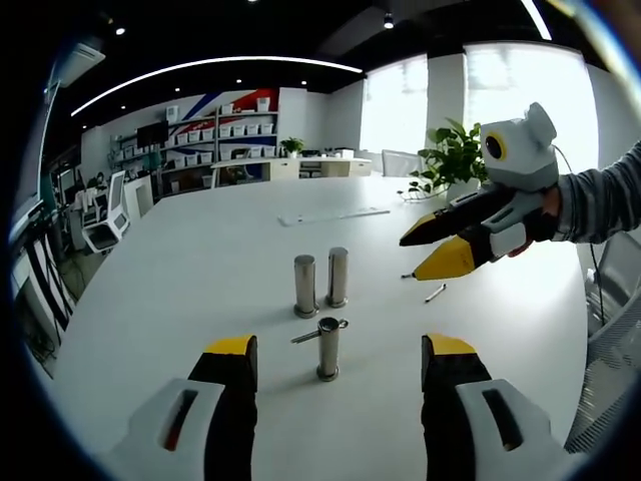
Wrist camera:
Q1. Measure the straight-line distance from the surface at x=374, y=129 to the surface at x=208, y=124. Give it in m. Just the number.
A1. 3.89

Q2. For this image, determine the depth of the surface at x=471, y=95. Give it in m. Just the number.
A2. 1.79

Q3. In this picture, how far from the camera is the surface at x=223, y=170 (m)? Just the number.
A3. 3.77

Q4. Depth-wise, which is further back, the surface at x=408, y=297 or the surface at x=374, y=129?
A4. surface at x=374, y=129

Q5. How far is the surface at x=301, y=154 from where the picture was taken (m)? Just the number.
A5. 3.43

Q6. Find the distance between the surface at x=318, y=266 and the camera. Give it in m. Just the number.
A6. 0.31

